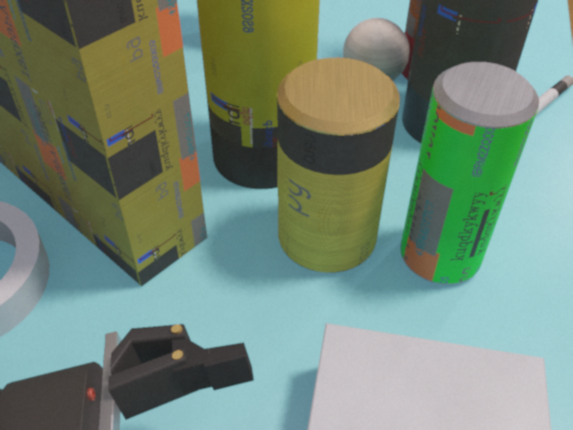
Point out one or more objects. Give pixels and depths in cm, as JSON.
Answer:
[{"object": "can", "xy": [466, 168], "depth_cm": 33.2}]

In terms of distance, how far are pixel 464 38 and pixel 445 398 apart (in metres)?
0.238

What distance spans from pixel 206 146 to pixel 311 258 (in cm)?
14.7

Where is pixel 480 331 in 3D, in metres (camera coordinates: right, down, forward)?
(0.116, 0.070, 0.383)

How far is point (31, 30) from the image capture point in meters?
0.303

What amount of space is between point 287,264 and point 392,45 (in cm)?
20.9

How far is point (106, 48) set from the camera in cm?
28.9

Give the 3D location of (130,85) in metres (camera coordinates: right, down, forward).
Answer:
(-0.076, -0.063, 0.311)

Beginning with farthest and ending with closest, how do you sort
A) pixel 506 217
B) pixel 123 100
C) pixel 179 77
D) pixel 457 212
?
pixel 506 217
pixel 457 212
pixel 179 77
pixel 123 100

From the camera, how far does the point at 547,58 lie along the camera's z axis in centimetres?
58.1

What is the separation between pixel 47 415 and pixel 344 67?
0.752 feet

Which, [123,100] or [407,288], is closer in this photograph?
[123,100]

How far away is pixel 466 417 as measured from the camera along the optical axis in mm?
298

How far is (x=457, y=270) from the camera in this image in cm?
39.2

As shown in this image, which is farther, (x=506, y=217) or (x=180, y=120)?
(x=506, y=217)

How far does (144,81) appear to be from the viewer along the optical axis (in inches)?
12.46

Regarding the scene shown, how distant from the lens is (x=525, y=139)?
0.327m

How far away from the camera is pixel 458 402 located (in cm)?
30.4
